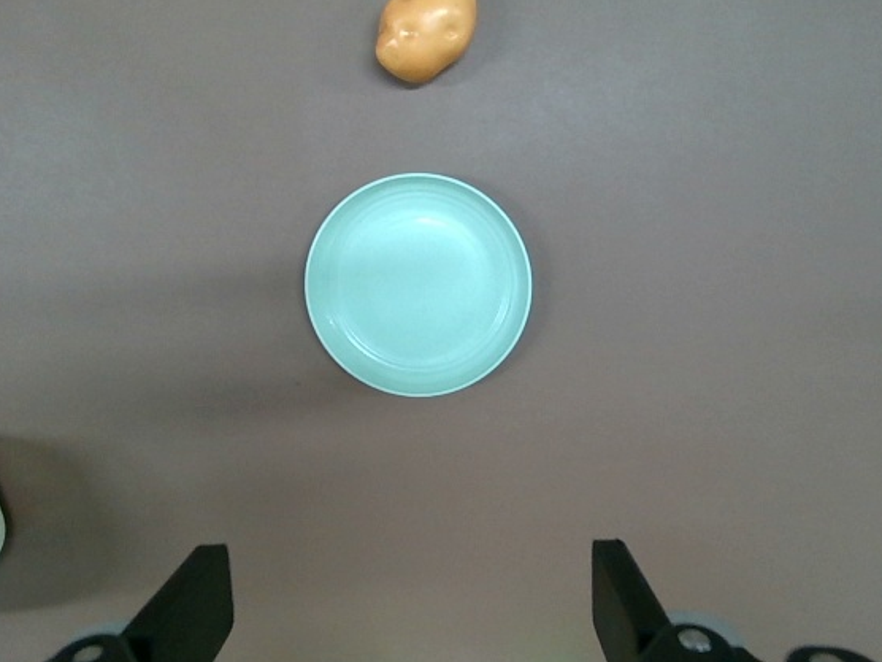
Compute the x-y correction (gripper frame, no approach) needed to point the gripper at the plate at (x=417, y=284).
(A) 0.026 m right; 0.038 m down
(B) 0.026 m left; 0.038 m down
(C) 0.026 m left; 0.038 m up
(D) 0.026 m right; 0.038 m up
(C)

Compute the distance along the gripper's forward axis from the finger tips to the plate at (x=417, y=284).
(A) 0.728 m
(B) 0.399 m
(B)

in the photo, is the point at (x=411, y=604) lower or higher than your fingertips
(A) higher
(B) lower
(B)

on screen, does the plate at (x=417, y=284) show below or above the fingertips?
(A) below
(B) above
(B)

